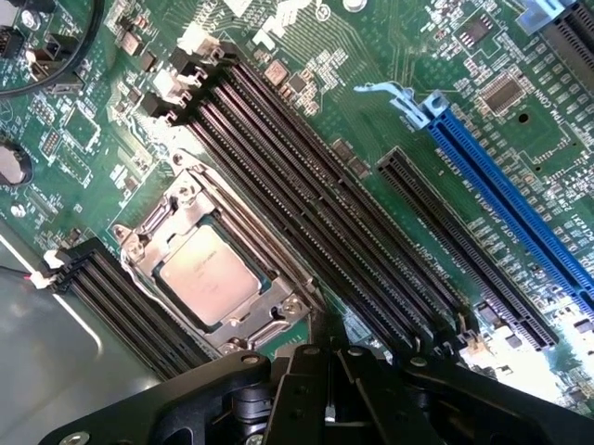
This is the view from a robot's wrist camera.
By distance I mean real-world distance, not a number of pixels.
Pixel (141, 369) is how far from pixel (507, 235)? 20.9 centimeters.
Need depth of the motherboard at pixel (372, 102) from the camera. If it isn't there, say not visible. 12.9 centimeters.
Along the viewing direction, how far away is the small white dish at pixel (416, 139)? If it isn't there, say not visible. not visible
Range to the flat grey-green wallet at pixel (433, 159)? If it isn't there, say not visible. not visible
